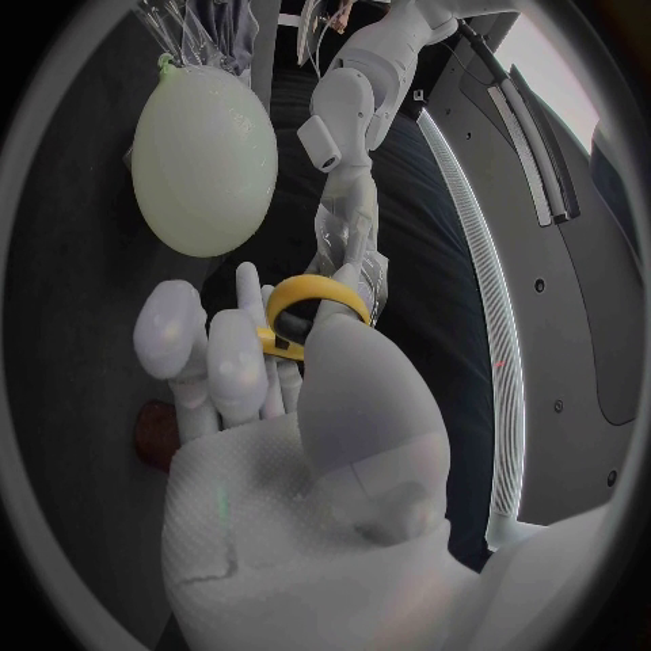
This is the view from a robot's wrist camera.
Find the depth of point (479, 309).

I'd estimate 105.0 centimetres.

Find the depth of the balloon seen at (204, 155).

I'd estimate 10.0 centimetres.

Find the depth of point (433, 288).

I'd estimate 97.6 centimetres.

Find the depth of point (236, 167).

I'd estimate 12.2 centimetres.

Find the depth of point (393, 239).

I'd estimate 97.5 centimetres.

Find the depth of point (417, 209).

I'd estimate 111.1 centimetres.

